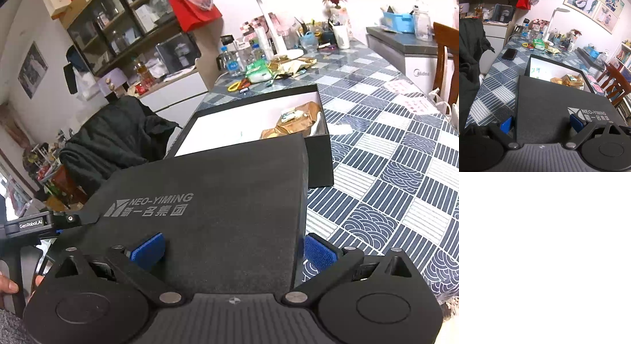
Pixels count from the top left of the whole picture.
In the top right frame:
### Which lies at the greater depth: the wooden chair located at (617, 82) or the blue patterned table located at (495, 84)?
The wooden chair.

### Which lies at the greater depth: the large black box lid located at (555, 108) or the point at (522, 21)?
The point at (522, 21).

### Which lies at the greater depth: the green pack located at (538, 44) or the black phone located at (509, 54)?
The green pack.

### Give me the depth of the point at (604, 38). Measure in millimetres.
Around 1401 millimetres.

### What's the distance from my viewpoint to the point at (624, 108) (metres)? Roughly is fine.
Around 0.95 metres.

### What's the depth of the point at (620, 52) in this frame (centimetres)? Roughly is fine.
Around 151 centimetres.

